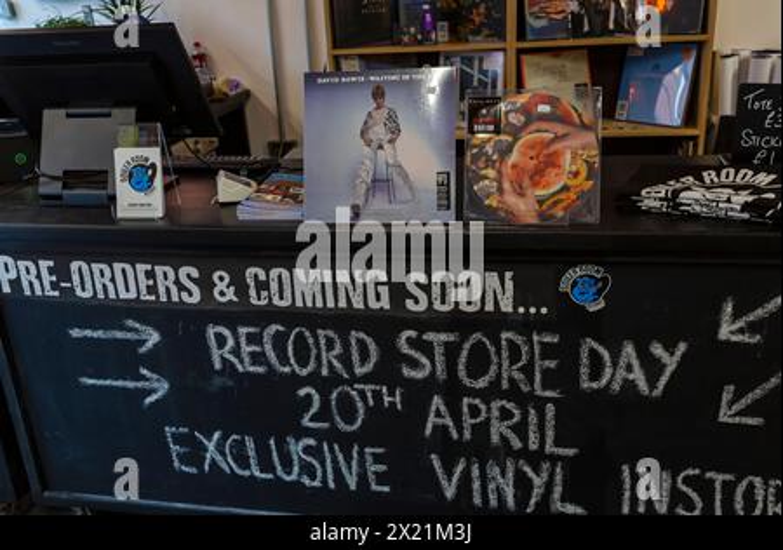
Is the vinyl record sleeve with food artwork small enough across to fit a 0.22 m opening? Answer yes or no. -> no
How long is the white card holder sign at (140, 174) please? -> about 0.22 m
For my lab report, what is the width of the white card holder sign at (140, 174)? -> about 0.11 m
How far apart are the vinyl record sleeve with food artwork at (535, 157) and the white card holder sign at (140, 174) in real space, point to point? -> about 0.94 m
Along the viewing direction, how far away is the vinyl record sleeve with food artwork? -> about 2.41 m
